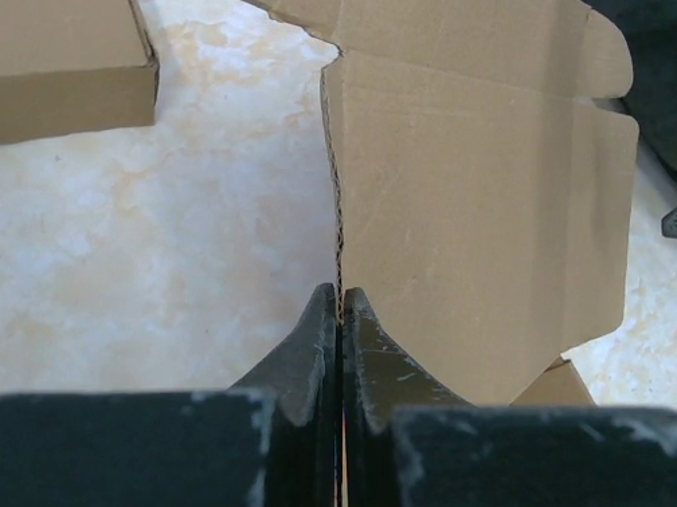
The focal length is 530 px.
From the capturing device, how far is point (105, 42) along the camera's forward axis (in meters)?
0.339

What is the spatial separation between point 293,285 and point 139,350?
11.4 cm

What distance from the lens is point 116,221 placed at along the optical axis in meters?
0.360

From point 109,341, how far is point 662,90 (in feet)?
1.810

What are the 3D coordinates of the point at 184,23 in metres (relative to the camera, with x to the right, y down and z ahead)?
(-0.132, -0.197, 0.442)

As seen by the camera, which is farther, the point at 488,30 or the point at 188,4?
the point at 188,4

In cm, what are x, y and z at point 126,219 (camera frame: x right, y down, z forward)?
(-14.7, -2.4, 36.4)

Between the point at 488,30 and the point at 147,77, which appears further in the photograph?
the point at 147,77

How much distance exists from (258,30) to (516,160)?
0.994 ft

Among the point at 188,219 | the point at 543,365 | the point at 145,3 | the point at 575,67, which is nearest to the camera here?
the point at 575,67

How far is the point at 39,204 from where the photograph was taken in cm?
34.7

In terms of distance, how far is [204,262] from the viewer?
372 mm

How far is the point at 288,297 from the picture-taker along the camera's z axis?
1.262 feet

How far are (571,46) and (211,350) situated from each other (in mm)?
291

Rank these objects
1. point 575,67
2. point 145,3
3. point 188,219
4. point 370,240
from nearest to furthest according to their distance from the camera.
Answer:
point 370,240, point 575,67, point 188,219, point 145,3

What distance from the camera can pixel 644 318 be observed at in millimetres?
500

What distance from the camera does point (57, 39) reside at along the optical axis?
0.328 meters

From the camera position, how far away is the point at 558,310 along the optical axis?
339 millimetres

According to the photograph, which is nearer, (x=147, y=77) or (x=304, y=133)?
(x=147, y=77)

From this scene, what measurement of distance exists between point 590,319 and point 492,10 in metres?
0.248

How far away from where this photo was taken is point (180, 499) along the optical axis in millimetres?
31

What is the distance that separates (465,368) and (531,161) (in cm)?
11.5

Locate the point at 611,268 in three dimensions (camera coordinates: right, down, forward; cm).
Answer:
(20.4, 1.1, 38.7)
